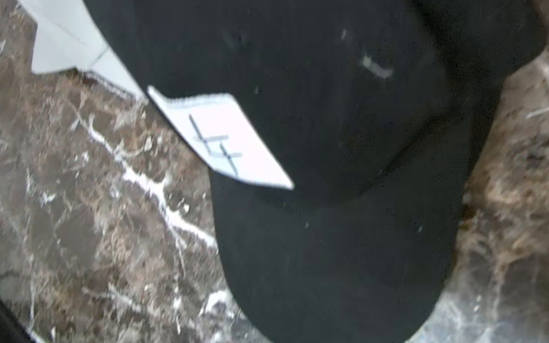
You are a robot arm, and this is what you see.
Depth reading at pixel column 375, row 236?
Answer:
17.5 centimeters
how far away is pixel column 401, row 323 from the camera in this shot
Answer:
18.0 centimeters
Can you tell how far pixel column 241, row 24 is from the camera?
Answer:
12.2 centimeters
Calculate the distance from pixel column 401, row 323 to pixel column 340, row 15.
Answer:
13.6 centimeters
